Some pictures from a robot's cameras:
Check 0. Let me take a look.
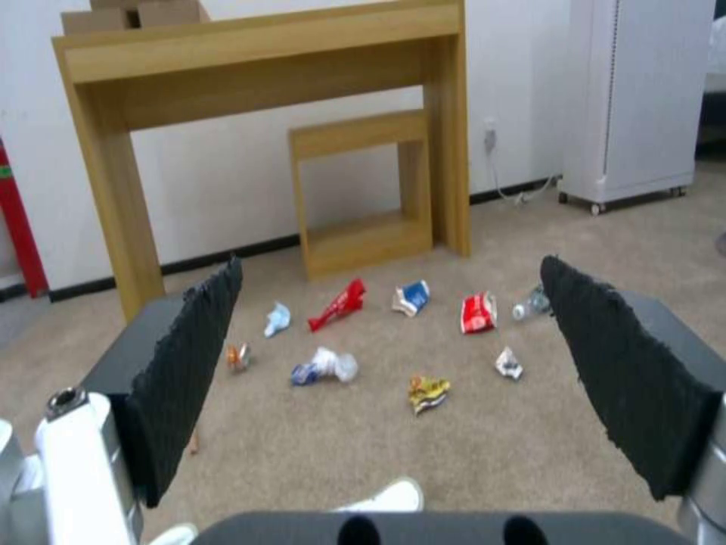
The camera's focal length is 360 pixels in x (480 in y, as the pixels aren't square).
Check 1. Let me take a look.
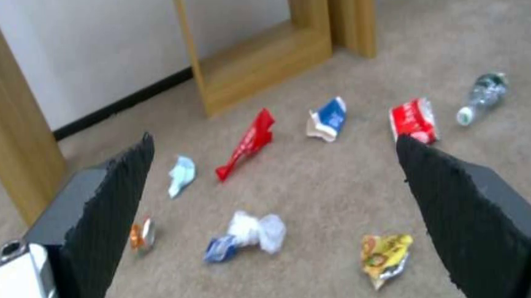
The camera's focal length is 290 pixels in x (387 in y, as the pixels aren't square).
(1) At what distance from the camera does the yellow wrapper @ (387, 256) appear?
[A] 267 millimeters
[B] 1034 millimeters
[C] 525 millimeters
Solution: [C]
